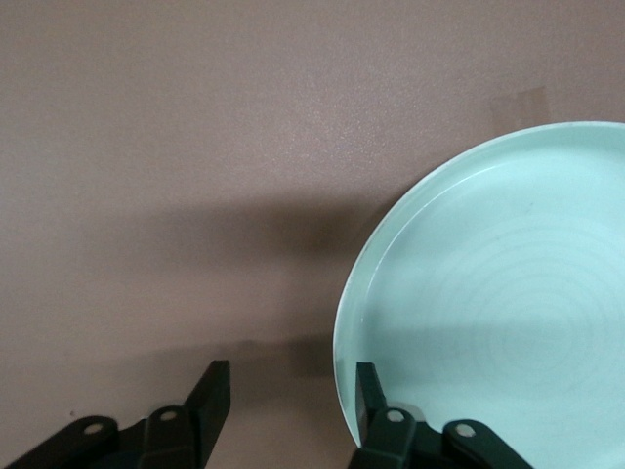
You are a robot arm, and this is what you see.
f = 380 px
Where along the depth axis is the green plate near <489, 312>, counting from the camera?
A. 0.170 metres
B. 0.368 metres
A
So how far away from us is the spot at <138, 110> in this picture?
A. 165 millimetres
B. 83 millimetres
A
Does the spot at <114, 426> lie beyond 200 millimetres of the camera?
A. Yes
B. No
B
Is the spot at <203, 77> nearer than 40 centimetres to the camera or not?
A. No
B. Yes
B
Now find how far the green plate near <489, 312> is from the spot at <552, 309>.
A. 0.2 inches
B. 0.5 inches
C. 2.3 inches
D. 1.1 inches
D
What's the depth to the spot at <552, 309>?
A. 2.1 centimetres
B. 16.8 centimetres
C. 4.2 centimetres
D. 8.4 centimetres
B
